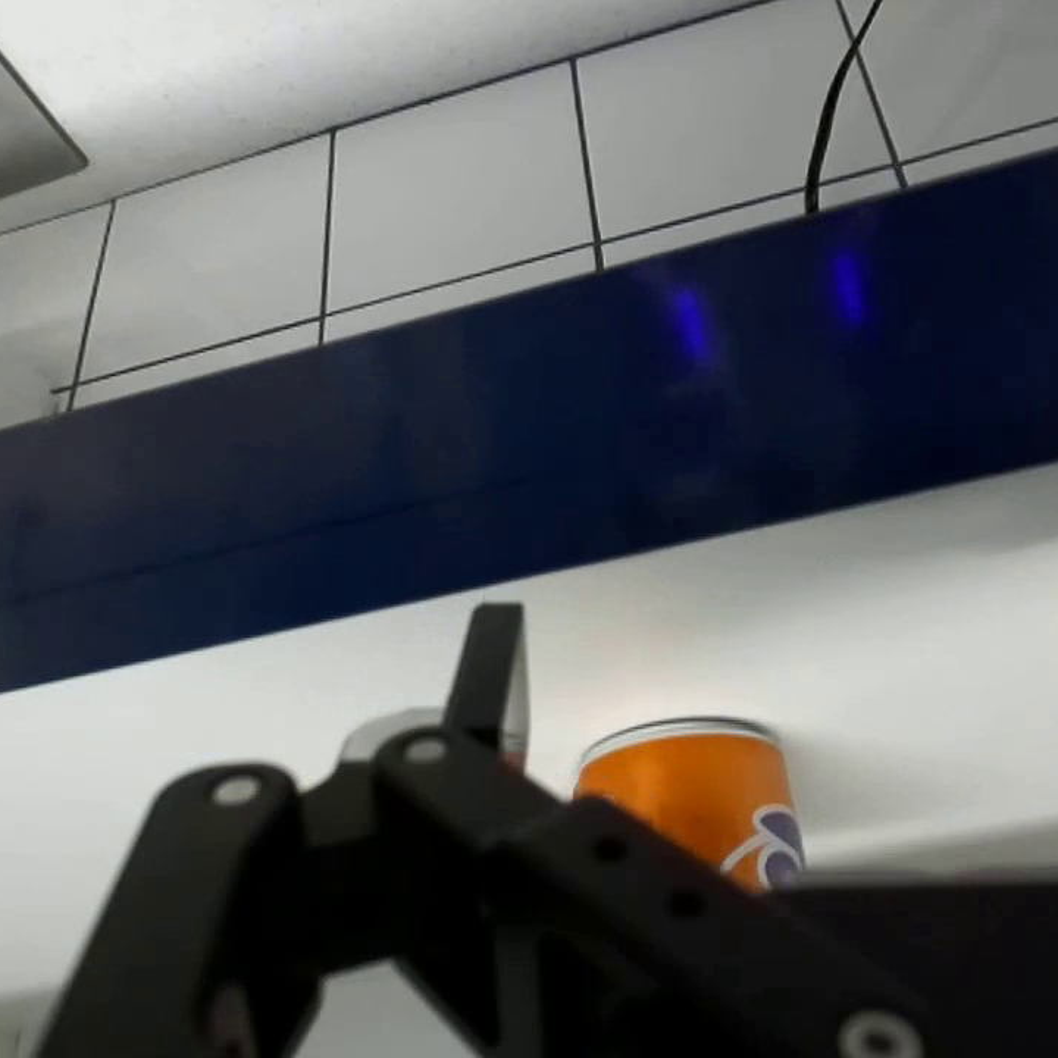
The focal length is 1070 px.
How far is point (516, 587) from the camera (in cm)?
19.9
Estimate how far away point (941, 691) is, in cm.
26.1
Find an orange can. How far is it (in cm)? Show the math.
Position in the image: (691, 788)
Endpoints: (616, 732), (801, 831)
Size in the image = √((801 − 616)² + (831 − 732)²) = 210 px
True size ≈ 5.2 cm
Depth = focal length × true size / size in the image = 1070 × 5.2 / 210 = 26.5 cm
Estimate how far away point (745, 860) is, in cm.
24.9
